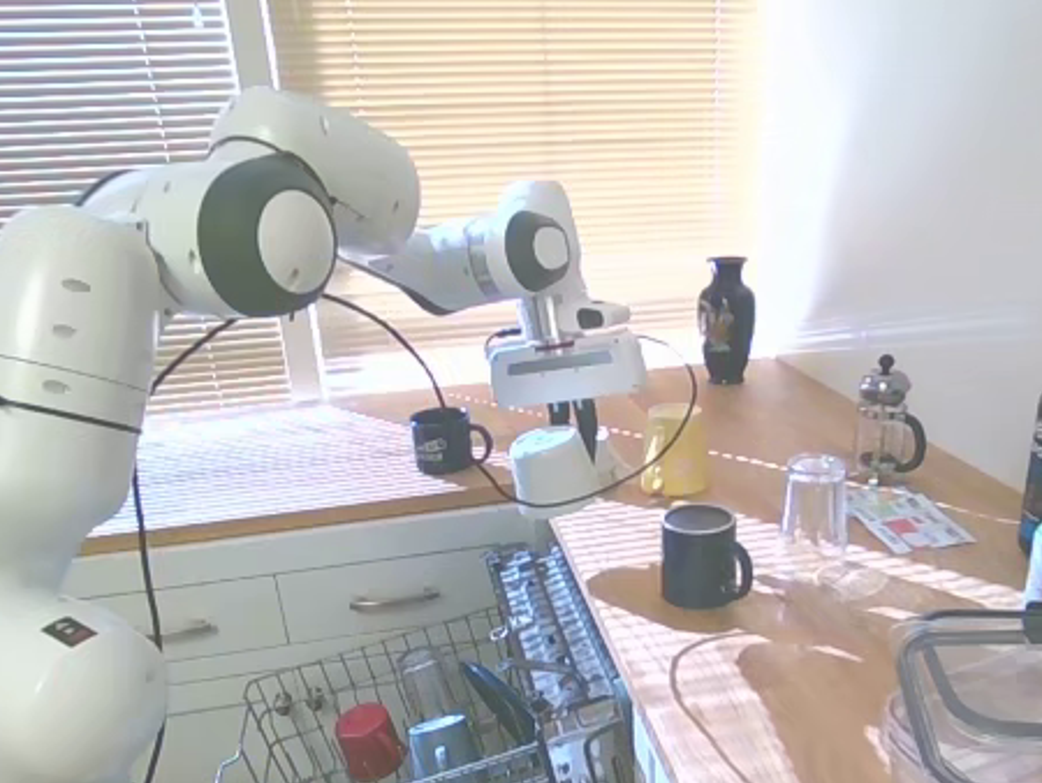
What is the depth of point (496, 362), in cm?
112.4
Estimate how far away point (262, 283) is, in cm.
60.8
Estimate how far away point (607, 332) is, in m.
1.041
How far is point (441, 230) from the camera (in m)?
0.998
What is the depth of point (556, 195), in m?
1.029
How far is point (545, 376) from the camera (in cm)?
110.1
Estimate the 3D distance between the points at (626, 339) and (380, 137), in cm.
37.9
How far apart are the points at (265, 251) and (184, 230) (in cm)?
5.7
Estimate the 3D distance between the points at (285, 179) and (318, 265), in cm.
5.8
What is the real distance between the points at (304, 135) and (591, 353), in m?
0.456
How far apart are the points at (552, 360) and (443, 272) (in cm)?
17.6
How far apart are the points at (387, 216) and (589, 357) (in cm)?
35.9
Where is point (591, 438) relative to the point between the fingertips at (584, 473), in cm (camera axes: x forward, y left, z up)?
-1.8, -0.8, 4.2
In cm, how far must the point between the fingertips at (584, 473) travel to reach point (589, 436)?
5.1
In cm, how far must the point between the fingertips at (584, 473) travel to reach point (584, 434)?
5.5
